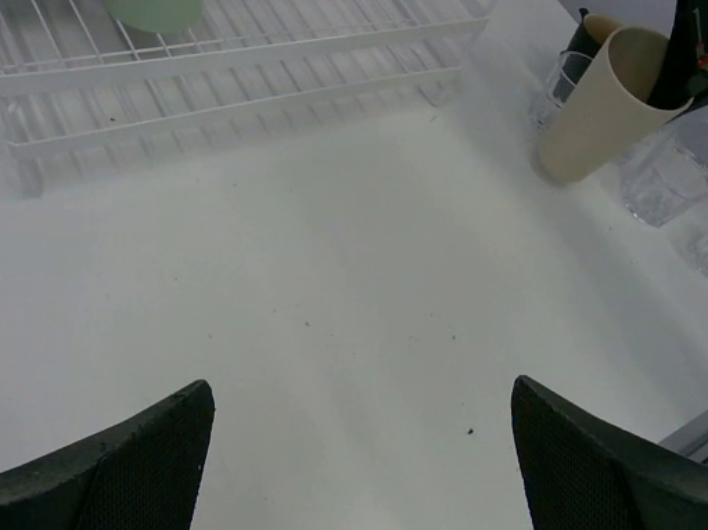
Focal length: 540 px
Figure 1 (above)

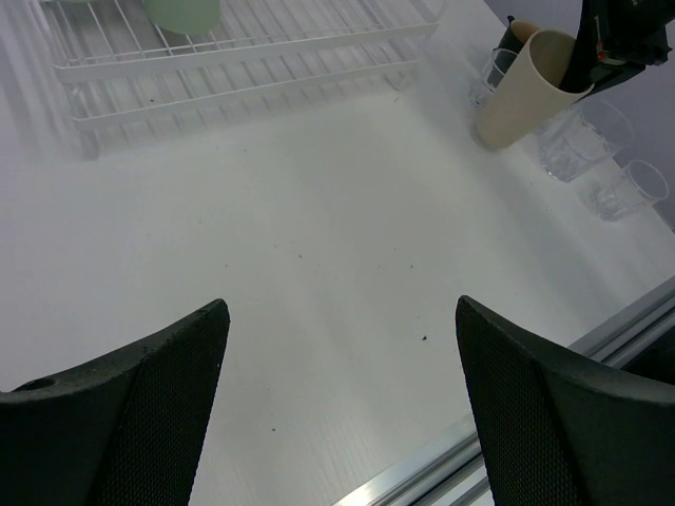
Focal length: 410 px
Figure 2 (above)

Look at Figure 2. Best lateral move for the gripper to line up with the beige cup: right.
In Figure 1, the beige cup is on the right.
